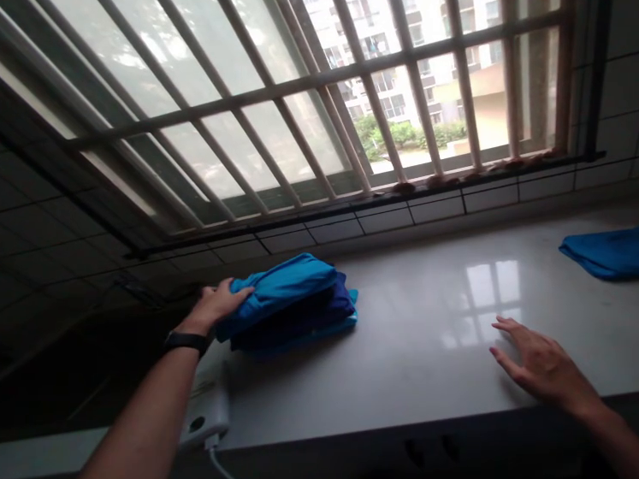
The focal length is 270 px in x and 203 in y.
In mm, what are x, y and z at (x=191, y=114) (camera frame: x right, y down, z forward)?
(-260, -348, 620)

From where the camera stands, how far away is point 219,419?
1.549 ft

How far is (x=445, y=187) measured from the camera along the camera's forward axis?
0.644 m

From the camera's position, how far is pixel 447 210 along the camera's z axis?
0.688 m

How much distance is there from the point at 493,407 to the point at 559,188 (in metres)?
0.678

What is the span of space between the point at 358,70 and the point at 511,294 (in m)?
1.133

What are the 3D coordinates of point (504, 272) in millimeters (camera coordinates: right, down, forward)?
(682, 169, 888)

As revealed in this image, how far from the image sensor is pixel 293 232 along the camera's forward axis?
2.716 feet

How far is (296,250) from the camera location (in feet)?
2.866

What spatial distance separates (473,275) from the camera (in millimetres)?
890

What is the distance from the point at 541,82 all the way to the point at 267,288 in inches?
33.25

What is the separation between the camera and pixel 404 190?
67.2cm

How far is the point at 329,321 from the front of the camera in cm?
54.3

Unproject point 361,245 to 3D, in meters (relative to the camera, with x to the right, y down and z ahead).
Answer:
(0.127, 0.025, 0.814)

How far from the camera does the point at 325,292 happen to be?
0.558 metres
